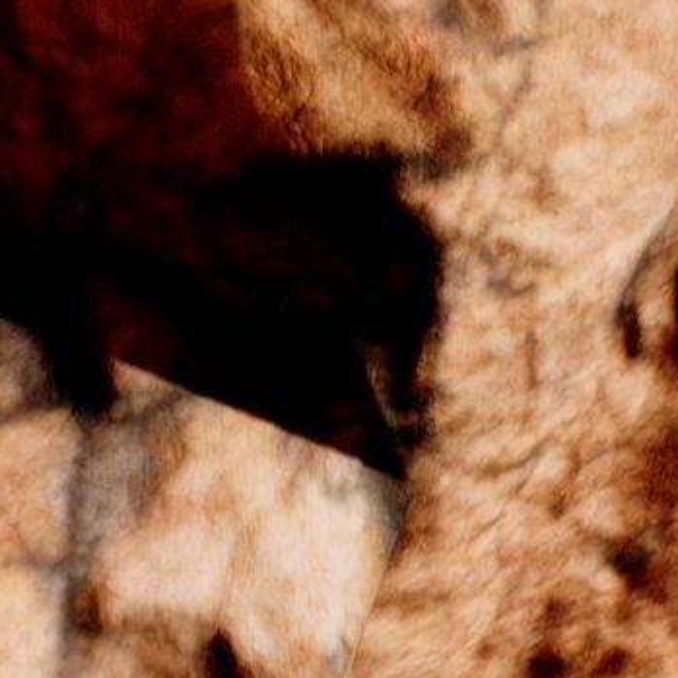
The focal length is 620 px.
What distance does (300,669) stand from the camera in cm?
228

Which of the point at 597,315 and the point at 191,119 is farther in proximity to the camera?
the point at 597,315

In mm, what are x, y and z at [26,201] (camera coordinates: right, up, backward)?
(-1196, 528, -2228)

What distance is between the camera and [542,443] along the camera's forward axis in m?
3.22

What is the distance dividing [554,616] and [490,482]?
1.66 meters

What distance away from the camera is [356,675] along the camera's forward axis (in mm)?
3391

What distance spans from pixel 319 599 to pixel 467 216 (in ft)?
4.78

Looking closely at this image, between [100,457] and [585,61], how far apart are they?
2.22m

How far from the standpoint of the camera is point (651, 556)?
4353 mm

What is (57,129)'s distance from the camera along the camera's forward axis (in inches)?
76.5

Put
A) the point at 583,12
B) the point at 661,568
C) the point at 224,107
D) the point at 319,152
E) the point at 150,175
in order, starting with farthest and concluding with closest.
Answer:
the point at 661,568
the point at 583,12
the point at 150,175
the point at 319,152
the point at 224,107

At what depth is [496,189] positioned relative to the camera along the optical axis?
2.26 meters

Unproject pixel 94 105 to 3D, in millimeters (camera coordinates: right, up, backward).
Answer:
(-787, 749, -1842)

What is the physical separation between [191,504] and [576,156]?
192cm

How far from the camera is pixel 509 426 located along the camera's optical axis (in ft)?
9.78

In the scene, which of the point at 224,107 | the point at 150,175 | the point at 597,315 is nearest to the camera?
the point at 224,107

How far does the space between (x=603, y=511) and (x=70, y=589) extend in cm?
304

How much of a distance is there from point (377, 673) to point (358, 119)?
2832 millimetres

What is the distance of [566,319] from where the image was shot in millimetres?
2826

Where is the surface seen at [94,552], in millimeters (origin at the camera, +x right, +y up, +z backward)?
(-798, -670, -2095)

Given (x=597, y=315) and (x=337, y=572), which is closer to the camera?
(x=337, y=572)

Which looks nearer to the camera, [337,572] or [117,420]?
[117,420]

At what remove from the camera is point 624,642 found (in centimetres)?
471
